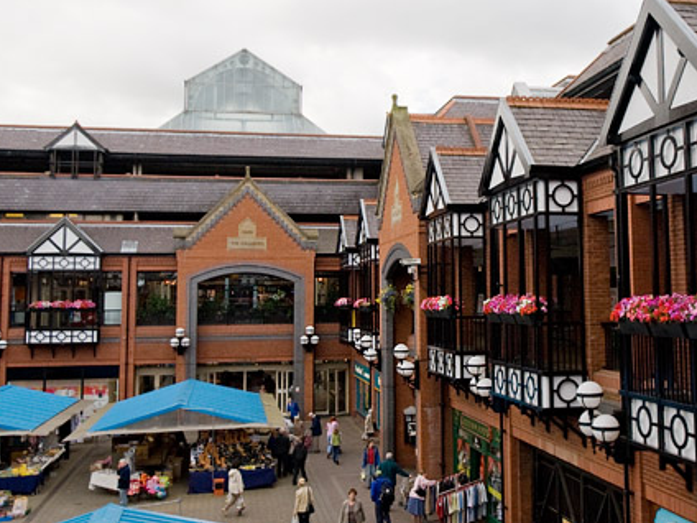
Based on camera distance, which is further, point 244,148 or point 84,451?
point 244,148

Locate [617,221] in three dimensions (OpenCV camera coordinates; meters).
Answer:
(3.99, -0.60, 11.29)

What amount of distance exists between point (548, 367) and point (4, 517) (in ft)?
50.2

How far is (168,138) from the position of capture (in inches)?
1580

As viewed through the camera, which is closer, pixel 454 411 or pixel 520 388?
pixel 520 388

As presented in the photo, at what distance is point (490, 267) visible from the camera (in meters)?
16.4

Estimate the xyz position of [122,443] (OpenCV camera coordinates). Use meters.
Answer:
(-7.83, 6.26, 26.97)

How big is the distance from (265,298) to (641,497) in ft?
79.9

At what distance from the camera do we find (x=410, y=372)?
20.8m

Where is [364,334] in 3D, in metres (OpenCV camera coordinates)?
(0.55, 2.54, 26.97)

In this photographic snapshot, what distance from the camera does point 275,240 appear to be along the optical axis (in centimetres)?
3416

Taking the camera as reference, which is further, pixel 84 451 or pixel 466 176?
pixel 84 451

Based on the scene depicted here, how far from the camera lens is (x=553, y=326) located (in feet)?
42.5

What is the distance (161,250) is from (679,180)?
26715mm

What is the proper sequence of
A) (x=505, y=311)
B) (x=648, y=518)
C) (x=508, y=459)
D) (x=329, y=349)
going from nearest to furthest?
(x=648, y=518), (x=505, y=311), (x=508, y=459), (x=329, y=349)

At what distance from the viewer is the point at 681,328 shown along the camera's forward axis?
880cm

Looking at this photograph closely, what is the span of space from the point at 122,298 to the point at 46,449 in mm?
8079

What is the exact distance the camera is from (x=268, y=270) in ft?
112

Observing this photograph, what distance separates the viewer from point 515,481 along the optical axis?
635 inches

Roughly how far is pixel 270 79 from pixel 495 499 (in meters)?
41.9

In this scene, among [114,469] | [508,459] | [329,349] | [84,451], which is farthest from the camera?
[329,349]

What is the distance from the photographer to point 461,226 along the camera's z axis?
693 inches

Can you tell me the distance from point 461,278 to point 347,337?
653 inches
